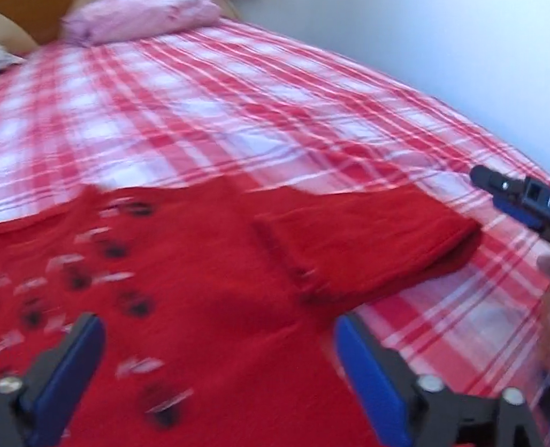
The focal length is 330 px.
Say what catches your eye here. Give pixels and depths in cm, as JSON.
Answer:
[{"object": "checked bed", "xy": [228, 121], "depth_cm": 45.4}]

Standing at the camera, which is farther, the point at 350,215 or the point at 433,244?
the point at 350,215

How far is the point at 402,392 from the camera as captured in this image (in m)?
0.071

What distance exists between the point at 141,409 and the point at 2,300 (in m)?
0.160

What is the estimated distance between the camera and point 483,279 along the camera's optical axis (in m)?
0.261

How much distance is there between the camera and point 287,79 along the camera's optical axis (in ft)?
2.065

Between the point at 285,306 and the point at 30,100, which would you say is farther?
the point at 30,100

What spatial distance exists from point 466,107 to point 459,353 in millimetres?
1411

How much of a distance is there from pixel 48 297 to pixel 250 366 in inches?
6.68

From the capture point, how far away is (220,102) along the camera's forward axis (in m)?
0.513

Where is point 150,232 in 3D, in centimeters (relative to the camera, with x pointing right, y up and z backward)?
(-11.0, -0.8, -27.4)

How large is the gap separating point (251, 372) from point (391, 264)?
0.134 metres

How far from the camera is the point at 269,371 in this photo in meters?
0.185

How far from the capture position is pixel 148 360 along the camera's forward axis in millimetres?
186

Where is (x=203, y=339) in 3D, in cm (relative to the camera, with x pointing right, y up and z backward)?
(-4.5, -7.6, -19.9)

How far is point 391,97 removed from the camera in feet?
1.981

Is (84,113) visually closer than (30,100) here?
Yes

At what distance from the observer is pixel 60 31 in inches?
42.70
